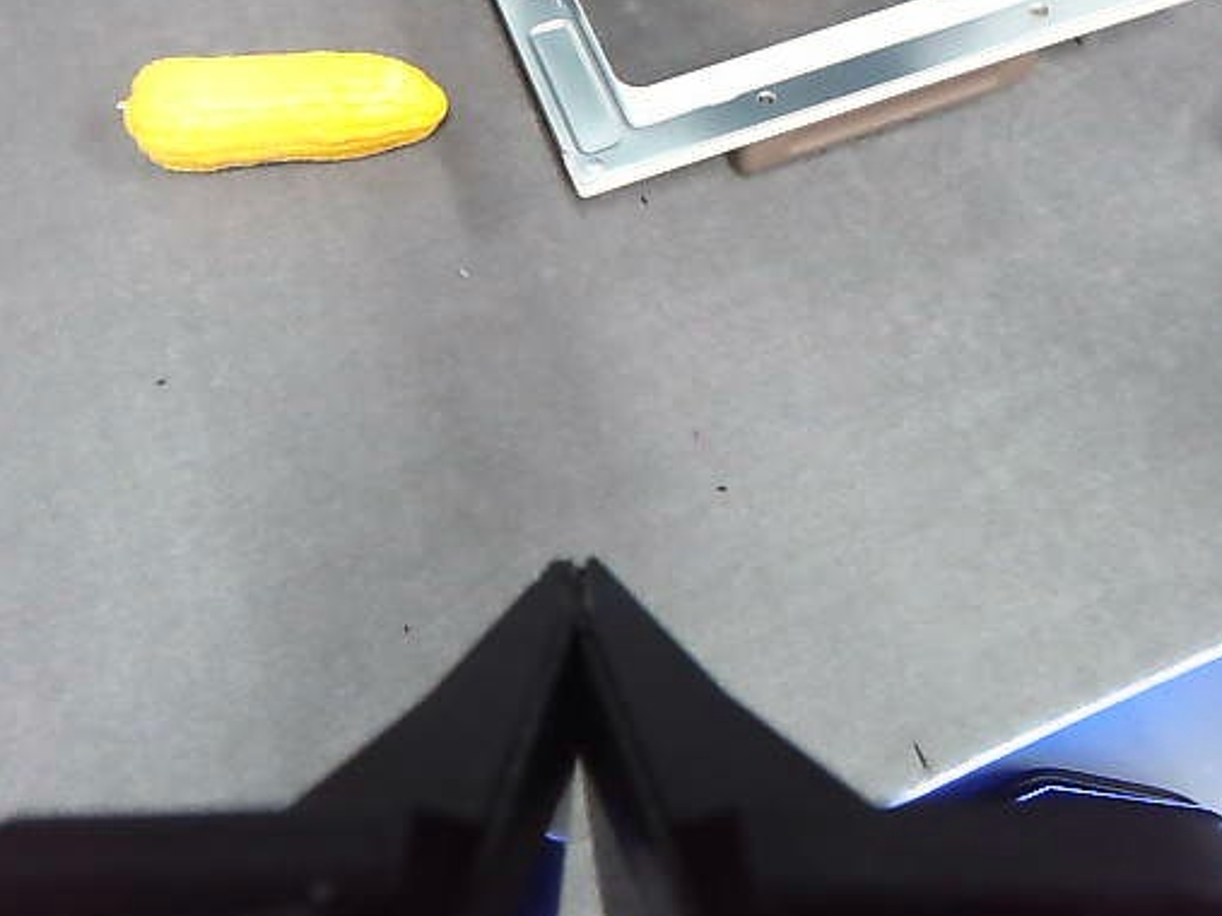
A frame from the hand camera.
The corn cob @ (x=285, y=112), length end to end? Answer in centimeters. 13.9cm
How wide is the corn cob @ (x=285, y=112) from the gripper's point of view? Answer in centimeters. 4.5cm
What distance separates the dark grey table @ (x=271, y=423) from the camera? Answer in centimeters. 44.5cm
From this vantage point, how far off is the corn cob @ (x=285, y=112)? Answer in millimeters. 463mm
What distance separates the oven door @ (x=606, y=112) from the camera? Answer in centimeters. 43.9cm
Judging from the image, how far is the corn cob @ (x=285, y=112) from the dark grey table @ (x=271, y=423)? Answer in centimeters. 13.2cm
